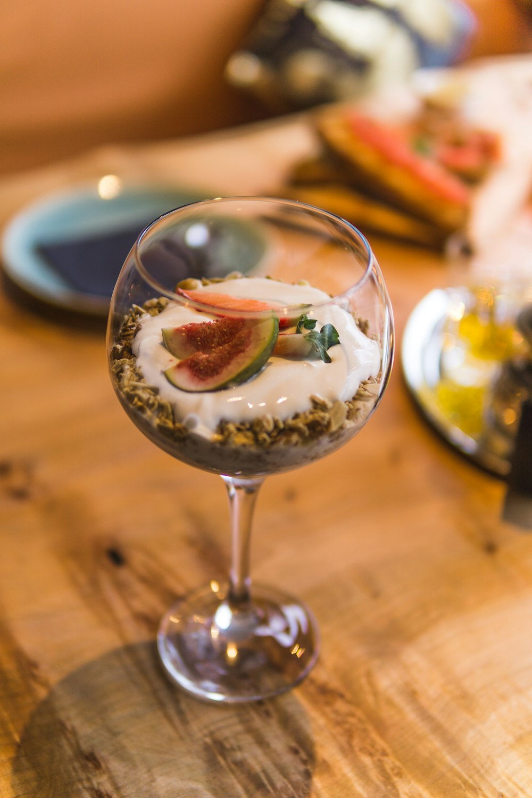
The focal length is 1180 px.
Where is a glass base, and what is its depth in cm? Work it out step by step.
Location: (239, 644)
Edge pixels: (157, 644), (318, 642)
Span in pixels = √((318 - 157)² + (644 - 642)²) = 161 px
Physical span ≈ 7.3 cm
Depth = focal length · physical span / span in pixels = 1180 · 7.3 / 161 = 53.5 cm
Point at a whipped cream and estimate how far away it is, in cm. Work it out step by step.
Location: (276, 376)
Edge pixels: (142, 368), (379, 352)
Span in pixels = √((379 - 142)² + (368 - 352)²) = 238 px
Physical span ≈ 8.8 cm
Depth = focal length · physical span / span in pixels = 1180 · 8.8 / 238 = 43.6 cm
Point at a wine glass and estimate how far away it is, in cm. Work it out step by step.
Location: (247, 397)
Edge pixels: (235, 700), (255, 197)
Span in pixels = √((255 - 235)² + (700 - 197)²) = 503 px
Physical span ≈ 19.4 cm
Depth = focal length · physical span / span in pixels = 1180 · 19.4 / 503 = 45.5 cm
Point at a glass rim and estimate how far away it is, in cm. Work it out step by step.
Location: (255, 200)
Edge pixels: (131, 253), (372, 253)
Span in pixels = 372 - 131 = 241 px
Physical span ≈ 9.3 cm
Depth = focal length · physical span / span in pixels = 1180 · 9.3 / 241 = 45.5 cm
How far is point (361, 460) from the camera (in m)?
0.638
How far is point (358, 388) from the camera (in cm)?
44.6
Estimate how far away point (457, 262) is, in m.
0.725
